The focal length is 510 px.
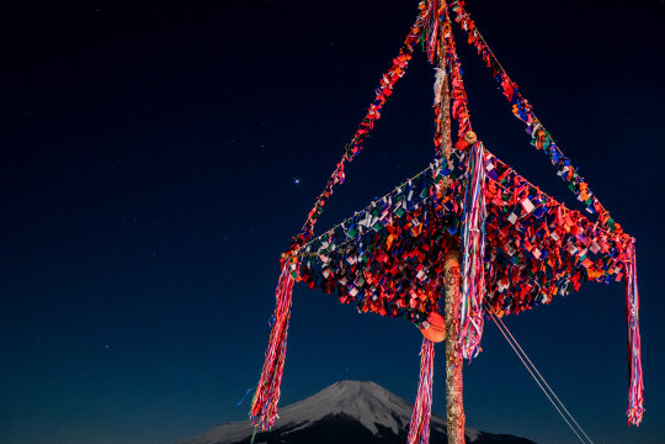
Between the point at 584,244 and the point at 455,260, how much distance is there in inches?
50.9

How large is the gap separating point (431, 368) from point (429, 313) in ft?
2.30

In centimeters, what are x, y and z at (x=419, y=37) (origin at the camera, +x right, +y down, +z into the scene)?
(108, -225, 630)

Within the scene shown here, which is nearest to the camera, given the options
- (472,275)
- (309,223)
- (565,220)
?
(472,275)

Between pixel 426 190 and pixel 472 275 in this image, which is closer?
pixel 472 275

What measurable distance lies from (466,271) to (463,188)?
1.02 metres

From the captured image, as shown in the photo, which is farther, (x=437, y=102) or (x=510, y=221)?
(x=437, y=102)

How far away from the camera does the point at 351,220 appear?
516 centimetres

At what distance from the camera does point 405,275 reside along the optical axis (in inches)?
227

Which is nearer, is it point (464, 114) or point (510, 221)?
point (510, 221)

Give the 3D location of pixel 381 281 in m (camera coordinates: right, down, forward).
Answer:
(0.57, 0.69, 5.79)

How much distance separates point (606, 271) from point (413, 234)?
2.09 metres

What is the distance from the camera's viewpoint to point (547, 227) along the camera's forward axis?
4731 mm

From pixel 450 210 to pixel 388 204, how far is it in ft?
1.94

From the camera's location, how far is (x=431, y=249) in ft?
17.4

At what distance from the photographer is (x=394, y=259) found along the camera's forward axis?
5.49 m

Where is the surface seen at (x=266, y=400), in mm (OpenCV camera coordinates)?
(-642, 1756, 5005)

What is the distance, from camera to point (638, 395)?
467 cm

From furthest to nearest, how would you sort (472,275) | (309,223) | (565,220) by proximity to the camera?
1. (309,223)
2. (565,220)
3. (472,275)

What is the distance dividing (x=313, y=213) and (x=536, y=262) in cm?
252

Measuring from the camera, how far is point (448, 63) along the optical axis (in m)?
5.82

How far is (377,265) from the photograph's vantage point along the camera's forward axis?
565cm

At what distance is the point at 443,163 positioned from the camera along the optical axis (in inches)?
178
